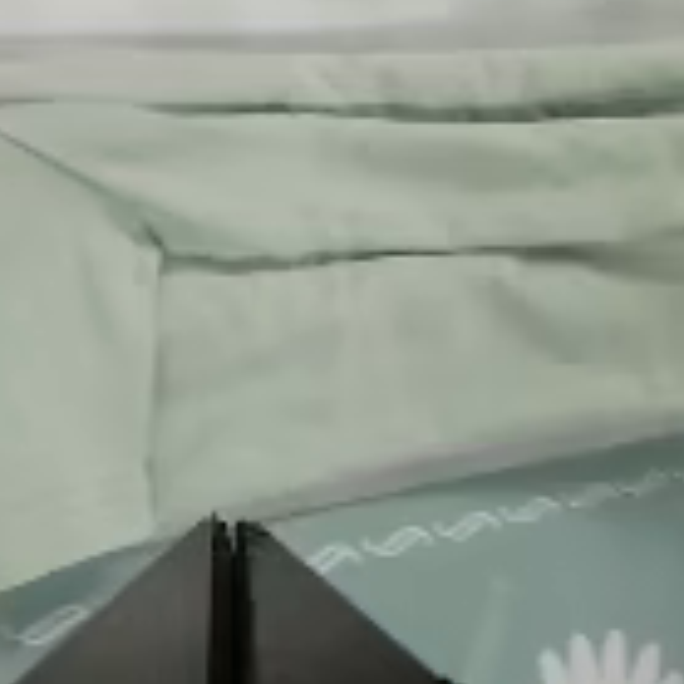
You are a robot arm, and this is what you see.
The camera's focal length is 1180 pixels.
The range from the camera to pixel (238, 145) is 42.6 cm.
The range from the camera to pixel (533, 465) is 47.9 cm.
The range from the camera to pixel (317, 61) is 45.4 cm.
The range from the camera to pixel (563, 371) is 49.8 cm.
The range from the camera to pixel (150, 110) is 40.8 cm.
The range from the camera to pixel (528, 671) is 45.6 cm.
